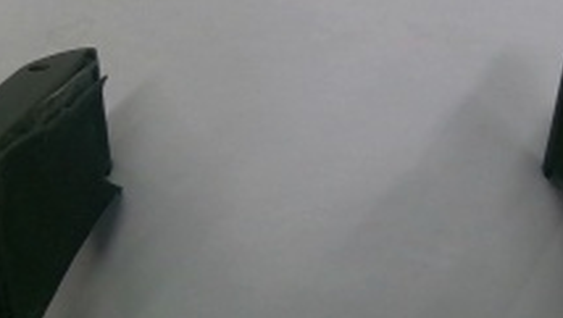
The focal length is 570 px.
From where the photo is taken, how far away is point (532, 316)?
9.3cm

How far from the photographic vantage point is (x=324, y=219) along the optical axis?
97 millimetres

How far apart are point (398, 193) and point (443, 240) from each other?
0.011 m

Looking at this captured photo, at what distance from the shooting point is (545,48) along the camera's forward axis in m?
0.107

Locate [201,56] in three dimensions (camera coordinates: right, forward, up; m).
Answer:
(-0.015, 0.106, 0.019)

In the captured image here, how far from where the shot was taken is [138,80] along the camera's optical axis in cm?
10.5

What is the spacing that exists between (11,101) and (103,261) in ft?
0.105

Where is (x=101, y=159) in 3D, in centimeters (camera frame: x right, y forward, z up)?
(-2.8, 8.9, 0.0)

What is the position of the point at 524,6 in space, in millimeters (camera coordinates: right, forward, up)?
(49, 110, 30)

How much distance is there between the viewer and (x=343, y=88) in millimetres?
105

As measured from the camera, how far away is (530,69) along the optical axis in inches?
4.17

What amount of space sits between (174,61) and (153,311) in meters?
0.044

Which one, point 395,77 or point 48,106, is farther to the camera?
point 395,77

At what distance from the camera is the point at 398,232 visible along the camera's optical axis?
0.097 metres

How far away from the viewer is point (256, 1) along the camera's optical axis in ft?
0.361

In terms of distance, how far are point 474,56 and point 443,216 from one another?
0.105ft

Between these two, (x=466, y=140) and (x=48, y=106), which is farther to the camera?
(x=466, y=140)

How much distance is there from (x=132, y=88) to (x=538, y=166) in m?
0.074

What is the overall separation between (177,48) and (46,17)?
2.6 cm

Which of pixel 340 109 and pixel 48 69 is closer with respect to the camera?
pixel 48 69

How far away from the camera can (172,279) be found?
0.094m
